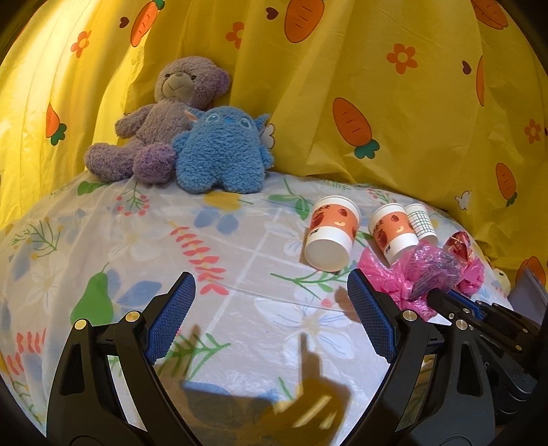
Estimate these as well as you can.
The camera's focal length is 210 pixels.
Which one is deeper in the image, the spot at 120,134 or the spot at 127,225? spot at 120,134
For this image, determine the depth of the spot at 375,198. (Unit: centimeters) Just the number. 42.1
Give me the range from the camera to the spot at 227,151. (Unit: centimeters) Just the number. 34.8
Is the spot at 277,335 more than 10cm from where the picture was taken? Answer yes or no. yes
